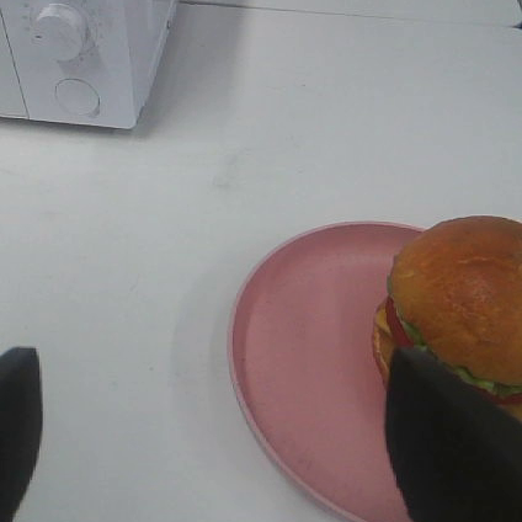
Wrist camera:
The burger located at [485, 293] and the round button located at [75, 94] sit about 13.5 inches from each other.
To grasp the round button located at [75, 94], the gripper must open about 1.4 inches.
